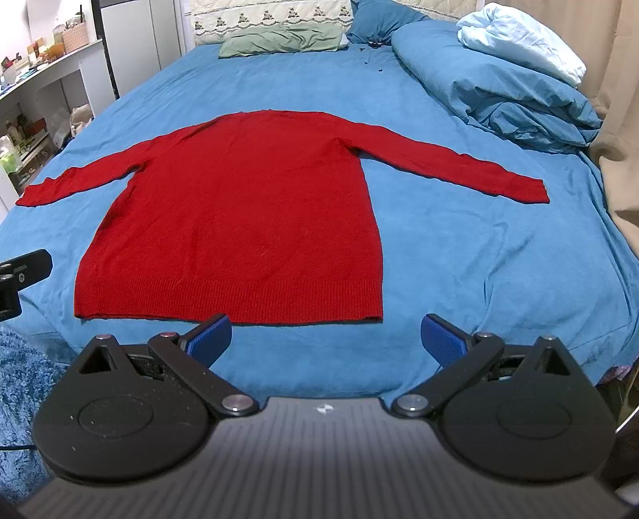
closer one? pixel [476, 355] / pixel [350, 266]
The closer one is pixel [476, 355].
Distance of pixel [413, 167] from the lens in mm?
Estimated at 526 mm.
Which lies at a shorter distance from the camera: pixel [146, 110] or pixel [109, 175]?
It's pixel [109, 175].
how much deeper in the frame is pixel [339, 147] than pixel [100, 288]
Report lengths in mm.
270 mm, approximately.
